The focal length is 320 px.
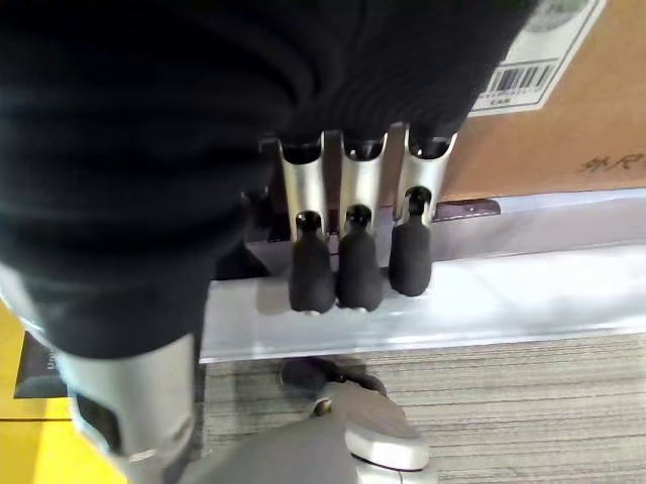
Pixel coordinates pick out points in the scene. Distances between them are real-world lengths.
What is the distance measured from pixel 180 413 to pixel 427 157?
0.368 ft

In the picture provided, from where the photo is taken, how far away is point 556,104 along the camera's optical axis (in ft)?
0.367

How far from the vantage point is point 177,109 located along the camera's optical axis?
0.166 feet

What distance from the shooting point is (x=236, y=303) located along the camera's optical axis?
0.449 ft

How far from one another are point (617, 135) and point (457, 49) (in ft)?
0.325

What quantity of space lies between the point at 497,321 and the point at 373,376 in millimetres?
511

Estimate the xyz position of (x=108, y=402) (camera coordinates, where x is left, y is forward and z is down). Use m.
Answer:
(0.040, 0.065, 0.029)

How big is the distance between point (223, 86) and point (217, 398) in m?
0.671

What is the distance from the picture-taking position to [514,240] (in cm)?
16.2

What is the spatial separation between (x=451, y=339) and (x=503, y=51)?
4.06 inches

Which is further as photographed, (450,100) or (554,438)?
(554,438)

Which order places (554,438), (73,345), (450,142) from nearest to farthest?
1. (73,345)
2. (450,142)
3. (554,438)

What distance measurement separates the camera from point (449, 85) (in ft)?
0.268

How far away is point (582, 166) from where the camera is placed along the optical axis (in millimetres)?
137

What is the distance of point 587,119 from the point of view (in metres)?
0.116

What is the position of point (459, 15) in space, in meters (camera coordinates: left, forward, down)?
(-0.030, 0.062, -0.047)

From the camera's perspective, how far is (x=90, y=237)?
0.173 ft

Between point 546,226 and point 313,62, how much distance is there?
149 millimetres

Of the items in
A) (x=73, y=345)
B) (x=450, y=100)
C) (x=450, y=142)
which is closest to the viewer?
(x=73, y=345)

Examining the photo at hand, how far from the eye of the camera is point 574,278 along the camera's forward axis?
12.0 centimetres

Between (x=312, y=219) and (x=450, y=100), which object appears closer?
(x=450, y=100)

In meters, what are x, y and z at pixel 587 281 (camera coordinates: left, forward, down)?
(-0.105, 0.119, 0.009)

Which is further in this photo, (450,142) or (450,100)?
(450,142)
